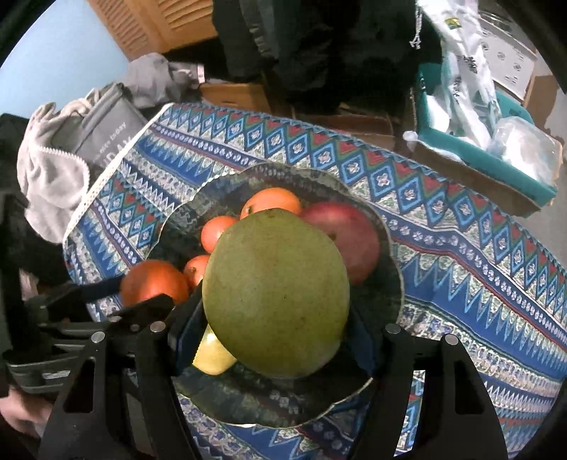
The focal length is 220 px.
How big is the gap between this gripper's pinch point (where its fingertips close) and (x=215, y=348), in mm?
77

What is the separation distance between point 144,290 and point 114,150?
1.599 feet

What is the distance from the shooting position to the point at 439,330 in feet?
0.426

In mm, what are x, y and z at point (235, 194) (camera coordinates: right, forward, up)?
(-48, 266, 43)

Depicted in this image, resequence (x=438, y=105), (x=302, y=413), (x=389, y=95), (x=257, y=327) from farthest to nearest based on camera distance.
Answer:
(x=389, y=95) > (x=438, y=105) > (x=302, y=413) > (x=257, y=327)

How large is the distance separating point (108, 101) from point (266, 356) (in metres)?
0.616

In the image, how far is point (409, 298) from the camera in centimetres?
15.9

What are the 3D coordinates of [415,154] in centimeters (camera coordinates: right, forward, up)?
(24.9, 31.0, 13.1)

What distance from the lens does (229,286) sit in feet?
0.273

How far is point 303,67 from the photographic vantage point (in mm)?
344

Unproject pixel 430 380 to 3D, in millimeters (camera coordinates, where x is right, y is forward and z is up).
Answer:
(62, 54, -60)

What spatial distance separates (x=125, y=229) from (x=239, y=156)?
0.728 ft

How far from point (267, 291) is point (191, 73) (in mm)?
886

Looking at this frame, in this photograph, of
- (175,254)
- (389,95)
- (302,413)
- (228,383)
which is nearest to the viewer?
(302,413)

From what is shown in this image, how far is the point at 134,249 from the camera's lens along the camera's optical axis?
0.924 feet

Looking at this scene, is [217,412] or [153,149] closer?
[217,412]

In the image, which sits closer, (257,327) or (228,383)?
(257,327)

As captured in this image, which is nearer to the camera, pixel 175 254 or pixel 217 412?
pixel 217 412

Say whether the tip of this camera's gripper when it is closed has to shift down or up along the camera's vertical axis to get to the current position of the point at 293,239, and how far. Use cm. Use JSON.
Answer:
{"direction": "up", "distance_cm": 3.2}

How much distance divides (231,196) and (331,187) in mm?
121

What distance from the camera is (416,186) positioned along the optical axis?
0.650 ft

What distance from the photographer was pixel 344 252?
0.450 ft

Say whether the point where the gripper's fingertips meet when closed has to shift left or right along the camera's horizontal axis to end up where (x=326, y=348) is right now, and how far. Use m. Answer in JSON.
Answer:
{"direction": "right", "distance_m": 0.022}

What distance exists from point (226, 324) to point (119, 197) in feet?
1.187

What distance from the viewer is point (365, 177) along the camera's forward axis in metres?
0.220

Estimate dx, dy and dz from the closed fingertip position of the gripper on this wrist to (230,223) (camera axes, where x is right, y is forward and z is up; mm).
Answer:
(-44, 82, 42)

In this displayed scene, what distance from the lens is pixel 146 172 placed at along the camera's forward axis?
0.336 meters
